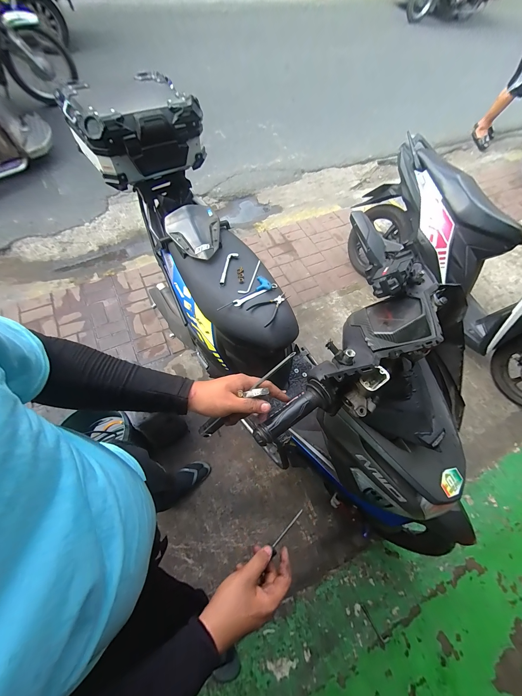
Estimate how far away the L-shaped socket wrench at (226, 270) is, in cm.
91.7
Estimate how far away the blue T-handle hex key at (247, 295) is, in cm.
86.7
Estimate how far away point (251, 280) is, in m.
0.906
